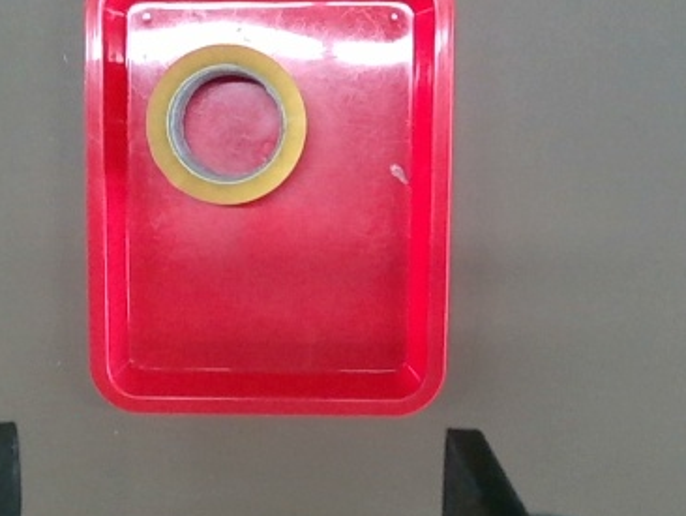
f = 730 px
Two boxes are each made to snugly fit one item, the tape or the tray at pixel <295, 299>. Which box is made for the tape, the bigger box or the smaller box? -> The smaller box.
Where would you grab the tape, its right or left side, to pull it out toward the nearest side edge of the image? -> Left.
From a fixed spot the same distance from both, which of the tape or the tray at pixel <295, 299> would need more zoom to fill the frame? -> The tape.
